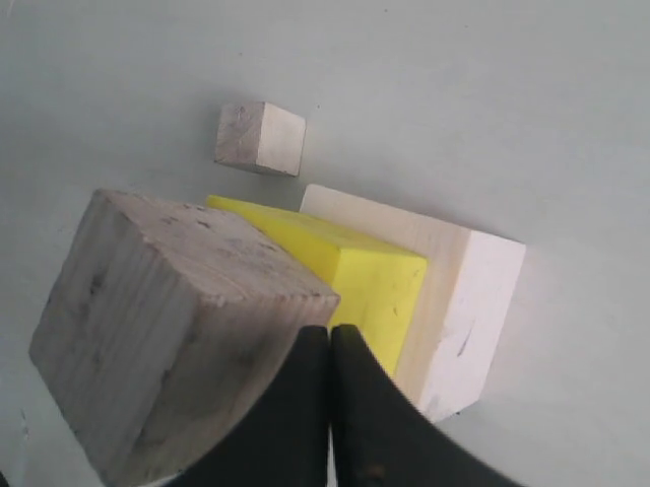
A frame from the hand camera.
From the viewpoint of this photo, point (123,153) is 45.5 centimetres away.
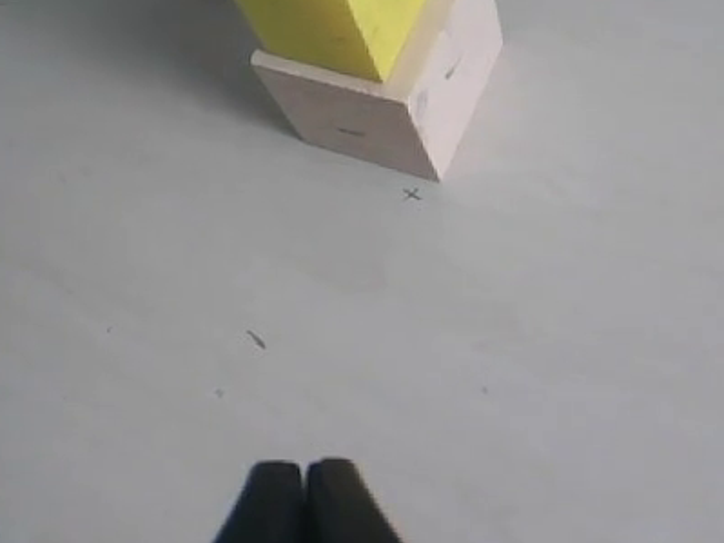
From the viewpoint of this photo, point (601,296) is 40.6 centimetres away.
